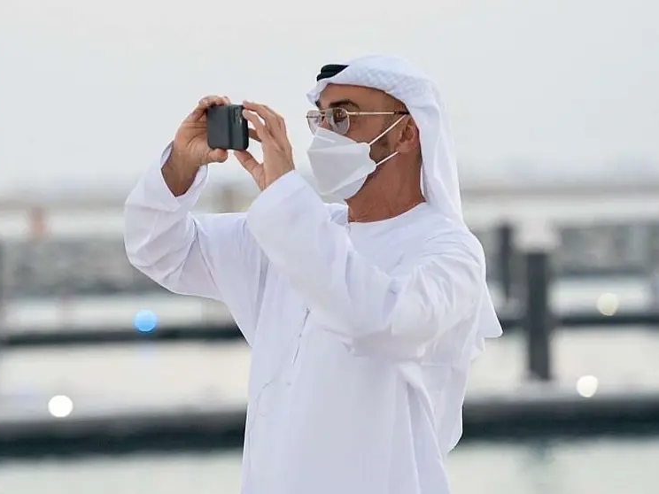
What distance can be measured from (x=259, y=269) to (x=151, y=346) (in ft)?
48.0

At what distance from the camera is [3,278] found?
1967 centimetres

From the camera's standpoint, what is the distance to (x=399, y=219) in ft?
15.3

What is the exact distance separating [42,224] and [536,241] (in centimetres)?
518

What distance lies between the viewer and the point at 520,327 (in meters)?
16.2

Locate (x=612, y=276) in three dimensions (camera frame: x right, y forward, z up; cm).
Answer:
(254, 2566, -27)

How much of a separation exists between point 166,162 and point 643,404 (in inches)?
326

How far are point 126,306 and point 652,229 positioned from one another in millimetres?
5012

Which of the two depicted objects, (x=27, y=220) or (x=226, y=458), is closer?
(x=226, y=458)

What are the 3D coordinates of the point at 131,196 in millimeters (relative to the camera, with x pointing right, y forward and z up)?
(-345, 4973, 89)

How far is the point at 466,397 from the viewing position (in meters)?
12.7

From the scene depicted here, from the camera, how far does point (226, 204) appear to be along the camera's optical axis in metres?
17.1

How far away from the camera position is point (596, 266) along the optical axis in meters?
25.3

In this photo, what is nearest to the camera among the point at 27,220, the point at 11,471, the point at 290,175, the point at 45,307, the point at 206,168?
the point at 290,175

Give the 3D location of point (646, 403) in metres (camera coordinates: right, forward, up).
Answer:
(1.45, 13.07, -0.72)

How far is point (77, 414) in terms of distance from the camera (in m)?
12.5

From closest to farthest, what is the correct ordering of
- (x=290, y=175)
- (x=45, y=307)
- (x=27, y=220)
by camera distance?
(x=290, y=175) → (x=27, y=220) → (x=45, y=307)

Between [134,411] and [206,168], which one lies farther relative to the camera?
[134,411]

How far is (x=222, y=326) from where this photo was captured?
19.0m

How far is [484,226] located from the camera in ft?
68.5

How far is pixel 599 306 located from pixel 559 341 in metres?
2.71

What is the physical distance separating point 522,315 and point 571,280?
12.3 metres
